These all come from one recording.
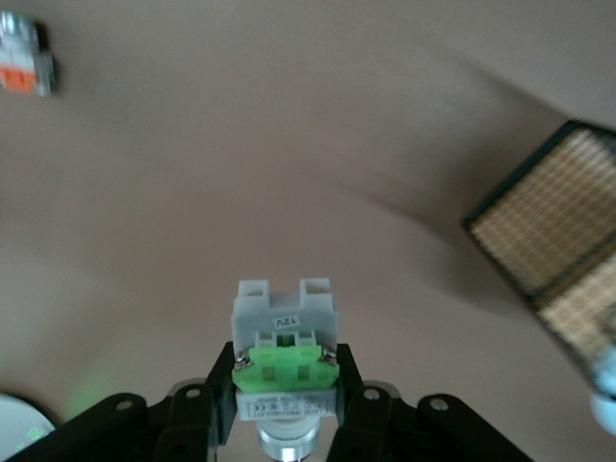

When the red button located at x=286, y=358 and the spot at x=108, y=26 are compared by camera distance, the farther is the spot at x=108, y=26.
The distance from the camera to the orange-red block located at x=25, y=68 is 33.7 centimeters.
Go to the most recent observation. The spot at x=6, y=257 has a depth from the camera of 46.2 centimeters.
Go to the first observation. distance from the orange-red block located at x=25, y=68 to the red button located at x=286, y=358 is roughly 38.1 centimeters
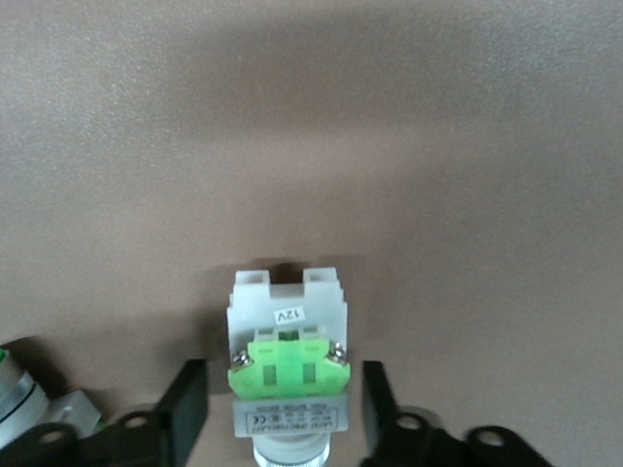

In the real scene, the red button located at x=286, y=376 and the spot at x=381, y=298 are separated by 4.6 centimeters, point to point.
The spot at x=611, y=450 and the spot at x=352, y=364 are 12.9 centimeters apart.
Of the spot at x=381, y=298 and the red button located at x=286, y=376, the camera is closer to the red button located at x=286, y=376.
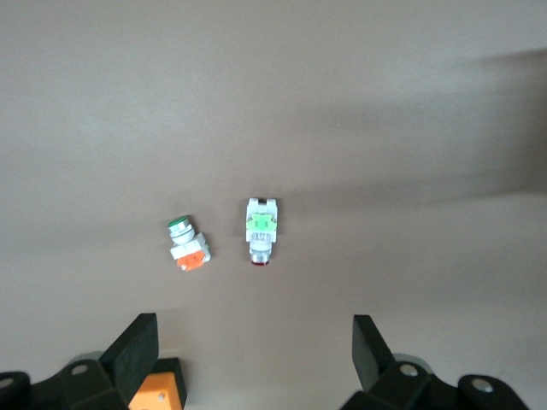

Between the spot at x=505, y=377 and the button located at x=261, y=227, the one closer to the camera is the button located at x=261, y=227.
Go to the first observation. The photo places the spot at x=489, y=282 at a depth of 48.5 centimeters.
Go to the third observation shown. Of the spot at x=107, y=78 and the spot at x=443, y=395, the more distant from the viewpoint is the spot at x=107, y=78.
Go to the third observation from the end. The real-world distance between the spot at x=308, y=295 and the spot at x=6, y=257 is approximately 50.4 centimeters.
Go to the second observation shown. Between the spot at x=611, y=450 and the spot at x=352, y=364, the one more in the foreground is the spot at x=352, y=364.
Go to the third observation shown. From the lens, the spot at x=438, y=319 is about 47.8 centimeters away.
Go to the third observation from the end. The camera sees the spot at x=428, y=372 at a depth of 56.0 centimeters.
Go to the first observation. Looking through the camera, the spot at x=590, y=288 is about 29.3 centimeters away.
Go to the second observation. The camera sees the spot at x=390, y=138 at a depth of 13.8 centimeters.
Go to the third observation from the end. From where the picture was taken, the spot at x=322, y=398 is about 13.3 centimeters away.
